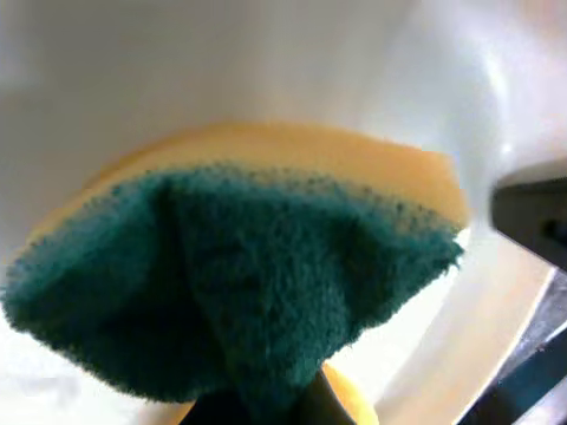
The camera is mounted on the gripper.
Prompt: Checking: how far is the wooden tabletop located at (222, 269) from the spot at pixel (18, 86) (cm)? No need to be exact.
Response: not found

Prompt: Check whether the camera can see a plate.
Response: yes

